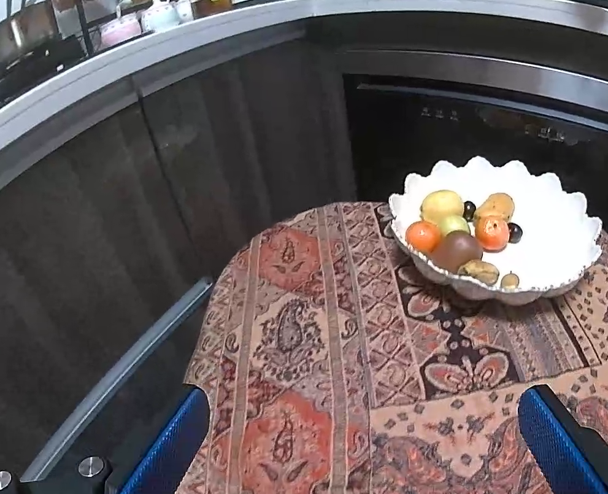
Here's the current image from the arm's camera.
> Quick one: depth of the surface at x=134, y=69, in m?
0.405
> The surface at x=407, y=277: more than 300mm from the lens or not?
Yes
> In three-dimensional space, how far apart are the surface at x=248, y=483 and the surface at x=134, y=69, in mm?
476
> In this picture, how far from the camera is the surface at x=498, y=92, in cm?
53.1
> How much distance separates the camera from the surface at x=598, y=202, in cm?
50.6
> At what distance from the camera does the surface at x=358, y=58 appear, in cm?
65.2
